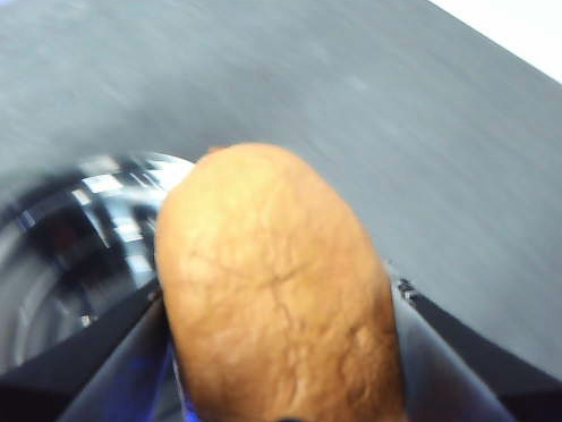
> does the camera sit more than 13 cm from the spot at pixel (535, 416)
nope
> distance from camera to the potato near (278, 294)? (in cm)
about 9.9 cm
> How far into the scene is the spot at pixel (457, 36), counting from the camera? (in cm)
about 68.8 cm
> Looking from the camera, how much further away is the spot at pixel (15, 170) than the spot at pixel (70, 327)? (in cm)
about 11.3 cm
> how far the potato near (278, 294) from the spot at pixel (457, 36)
(in cm)
about 68.5 cm
> What's the depth to the spot at pixel (126, 345)? (in cm)
about 9.6 cm
